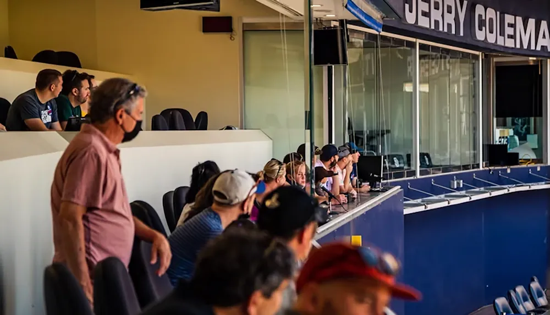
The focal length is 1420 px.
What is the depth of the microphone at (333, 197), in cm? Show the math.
Edges: (320, 187), (346, 209)
Actual span across the view ≈ 23.0 cm
Apparent span = √((346 − 320)² + (209 − 187)²) = 34 px
Depth = focal length × actual span / apparent span = 1420 × 23.0 / 34 = 960.6 cm
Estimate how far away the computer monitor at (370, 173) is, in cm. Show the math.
Edges: (372, 155), (372, 187)
Actual span across the view ≈ 27.9 cm
Apparent span = 187 − 155 = 32 px
Depth = focal length × actual span / apparent span = 1420 × 27.9 / 32 = 1238.1 cm
